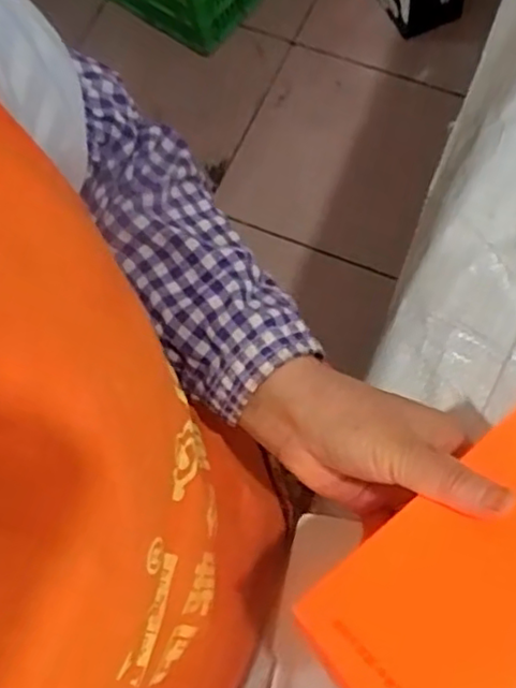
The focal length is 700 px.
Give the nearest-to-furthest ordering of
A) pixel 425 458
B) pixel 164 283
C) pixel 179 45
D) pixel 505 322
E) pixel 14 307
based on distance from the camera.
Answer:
pixel 14 307, pixel 425 458, pixel 164 283, pixel 505 322, pixel 179 45

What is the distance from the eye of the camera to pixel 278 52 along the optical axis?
4.562 feet

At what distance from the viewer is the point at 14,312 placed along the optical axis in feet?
0.743

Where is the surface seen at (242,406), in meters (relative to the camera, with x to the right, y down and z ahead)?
(-0.006, 0.033, 0.363)

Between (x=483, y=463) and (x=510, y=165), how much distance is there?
0.278 metres

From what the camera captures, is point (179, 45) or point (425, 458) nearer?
point (425, 458)

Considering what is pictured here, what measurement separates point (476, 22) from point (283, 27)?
376 millimetres

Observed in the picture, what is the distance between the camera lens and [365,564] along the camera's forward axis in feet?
1.007

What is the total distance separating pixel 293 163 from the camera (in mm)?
1461

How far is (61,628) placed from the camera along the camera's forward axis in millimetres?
242

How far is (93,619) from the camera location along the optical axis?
0.255 meters

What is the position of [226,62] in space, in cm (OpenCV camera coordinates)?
(-5.2, -53.3, 137.7)

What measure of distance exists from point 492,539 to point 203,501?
5.70 inches

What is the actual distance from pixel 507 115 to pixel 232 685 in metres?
0.450

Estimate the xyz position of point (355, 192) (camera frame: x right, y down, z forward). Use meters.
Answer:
(0.210, -0.315, 1.468)

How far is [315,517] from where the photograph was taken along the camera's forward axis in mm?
441

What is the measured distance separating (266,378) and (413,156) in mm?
1159

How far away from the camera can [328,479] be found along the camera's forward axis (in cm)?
35.8

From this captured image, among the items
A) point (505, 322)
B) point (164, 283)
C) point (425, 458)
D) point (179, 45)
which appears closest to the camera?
point (425, 458)

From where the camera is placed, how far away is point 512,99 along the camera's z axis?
531 millimetres

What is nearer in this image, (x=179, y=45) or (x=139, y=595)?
(x=139, y=595)

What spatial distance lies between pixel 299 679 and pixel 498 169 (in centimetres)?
37.9
